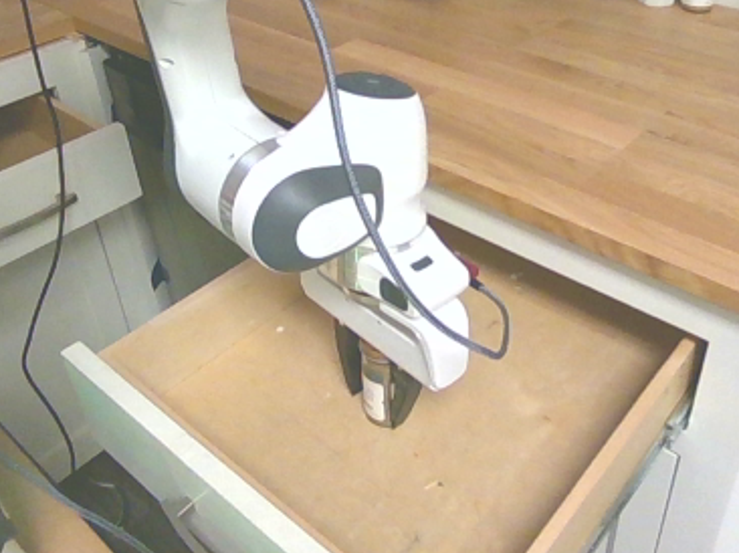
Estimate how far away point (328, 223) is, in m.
0.563
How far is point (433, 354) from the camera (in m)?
0.645
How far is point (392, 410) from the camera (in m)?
0.744
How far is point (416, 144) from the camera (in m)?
0.623
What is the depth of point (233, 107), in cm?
62.8
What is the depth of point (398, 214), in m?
0.640
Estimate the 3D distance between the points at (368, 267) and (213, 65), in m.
0.202
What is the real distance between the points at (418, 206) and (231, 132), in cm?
16.5
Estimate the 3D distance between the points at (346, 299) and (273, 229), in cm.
19.9
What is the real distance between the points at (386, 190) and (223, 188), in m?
0.121
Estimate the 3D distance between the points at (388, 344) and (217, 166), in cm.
22.7
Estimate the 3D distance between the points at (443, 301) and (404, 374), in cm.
10.7
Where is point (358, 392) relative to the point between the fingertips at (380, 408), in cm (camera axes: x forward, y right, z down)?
1.1, -2.3, -1.3
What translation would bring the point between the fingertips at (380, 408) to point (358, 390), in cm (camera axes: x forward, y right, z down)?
1.0, -2.3, -1.5
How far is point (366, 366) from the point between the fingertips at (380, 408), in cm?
4.4
